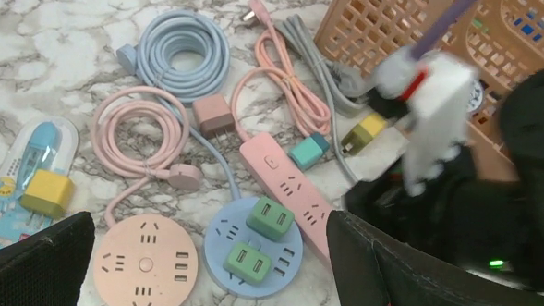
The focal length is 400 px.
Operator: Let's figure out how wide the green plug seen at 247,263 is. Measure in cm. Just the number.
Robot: 3.9
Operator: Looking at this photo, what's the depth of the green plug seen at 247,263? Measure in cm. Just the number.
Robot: 38.1
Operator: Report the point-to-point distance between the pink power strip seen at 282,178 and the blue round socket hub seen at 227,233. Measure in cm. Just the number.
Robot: 9.1
